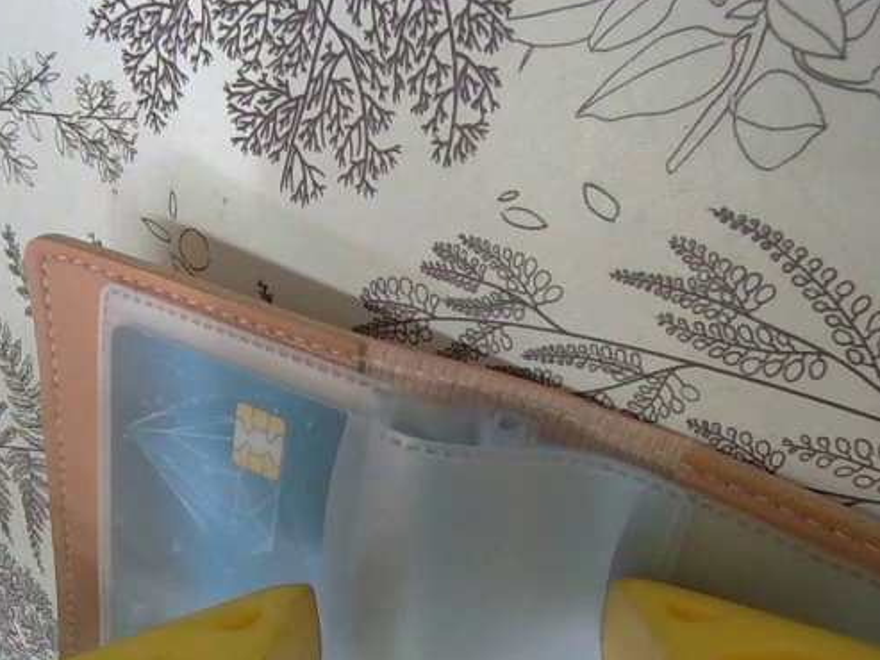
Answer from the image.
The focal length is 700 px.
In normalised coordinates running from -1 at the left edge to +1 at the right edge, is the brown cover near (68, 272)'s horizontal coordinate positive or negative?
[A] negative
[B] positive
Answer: [A] negative
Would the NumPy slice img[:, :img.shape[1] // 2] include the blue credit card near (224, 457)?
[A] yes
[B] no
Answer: [A] yes
